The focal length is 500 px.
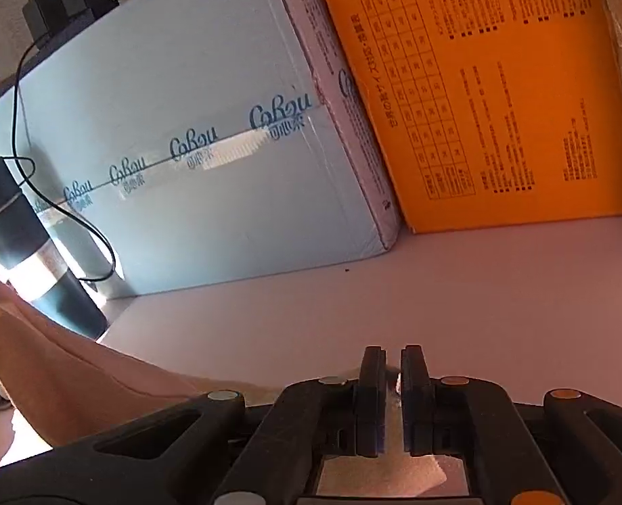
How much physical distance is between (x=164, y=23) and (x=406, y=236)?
274 millimetres

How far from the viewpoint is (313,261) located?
45.7 cm

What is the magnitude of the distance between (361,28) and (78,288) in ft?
1.276

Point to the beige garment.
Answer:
(65, 361)

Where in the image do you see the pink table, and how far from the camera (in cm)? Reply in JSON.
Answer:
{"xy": [539, 314], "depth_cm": 29.1}

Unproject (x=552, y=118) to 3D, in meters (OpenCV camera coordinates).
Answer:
(0.168, -0.095, 0.321)

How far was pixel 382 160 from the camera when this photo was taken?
0.419m

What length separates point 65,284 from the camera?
19.59 inches

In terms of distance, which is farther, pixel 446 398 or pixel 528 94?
pixel 528 94

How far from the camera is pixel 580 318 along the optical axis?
0.894 ft

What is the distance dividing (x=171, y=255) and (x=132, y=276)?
0.247ft

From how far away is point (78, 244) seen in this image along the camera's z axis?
54.4 cm

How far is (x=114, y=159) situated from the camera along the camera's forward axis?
45.9 centimetres

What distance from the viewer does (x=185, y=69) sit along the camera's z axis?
15.07 inches

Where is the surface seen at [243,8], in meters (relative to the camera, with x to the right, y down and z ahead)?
(-0.054, -0.176, 0.339)

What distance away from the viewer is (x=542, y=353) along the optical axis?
26.4 centimetres

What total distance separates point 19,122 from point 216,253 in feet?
0.882

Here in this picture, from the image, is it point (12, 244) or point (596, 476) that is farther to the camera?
point (12, 244)

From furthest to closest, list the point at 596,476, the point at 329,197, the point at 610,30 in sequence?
the point at 329,197, the point at 610,30, the point at 596,476
